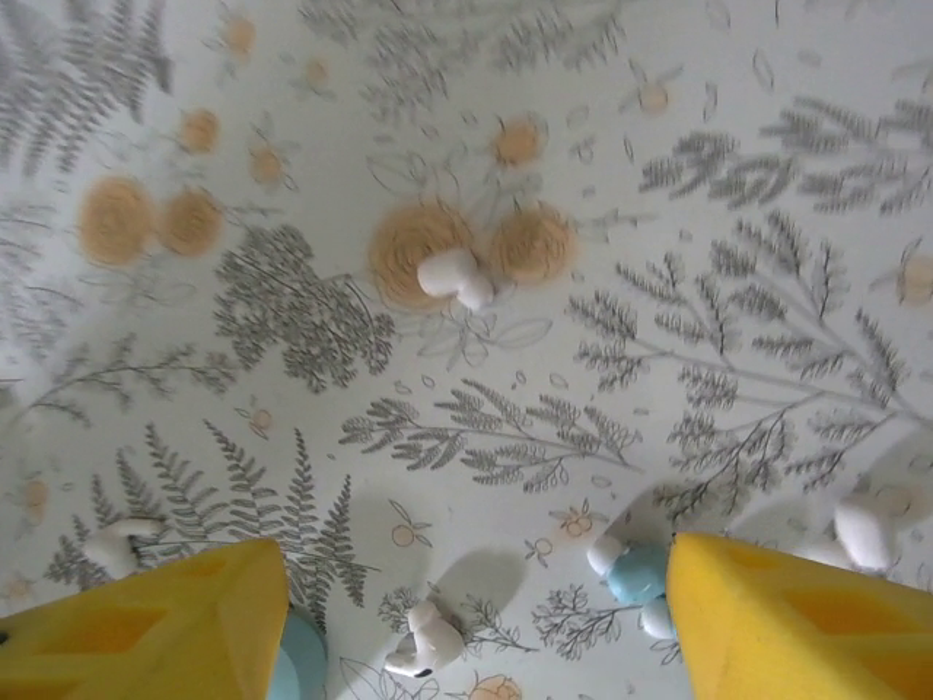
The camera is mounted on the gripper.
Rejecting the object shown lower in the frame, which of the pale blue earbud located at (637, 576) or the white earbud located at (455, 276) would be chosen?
The white earbud.
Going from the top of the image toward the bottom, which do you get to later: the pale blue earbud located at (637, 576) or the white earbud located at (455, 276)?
The pale blue earbud.
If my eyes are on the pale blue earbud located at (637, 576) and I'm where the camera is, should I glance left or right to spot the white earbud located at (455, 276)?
Left.
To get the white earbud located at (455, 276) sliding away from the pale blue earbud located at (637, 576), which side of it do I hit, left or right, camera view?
Right.
